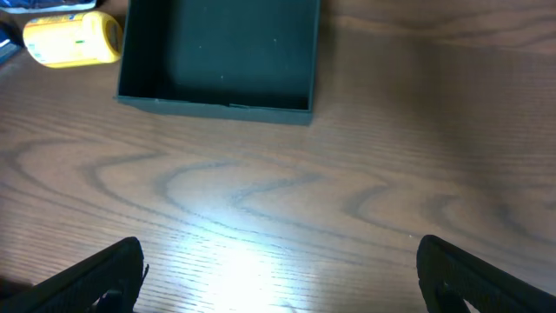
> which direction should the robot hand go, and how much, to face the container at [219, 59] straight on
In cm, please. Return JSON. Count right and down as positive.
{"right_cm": -7.3, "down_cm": -3.4}
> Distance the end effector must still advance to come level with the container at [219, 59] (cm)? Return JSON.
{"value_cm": 30.1}
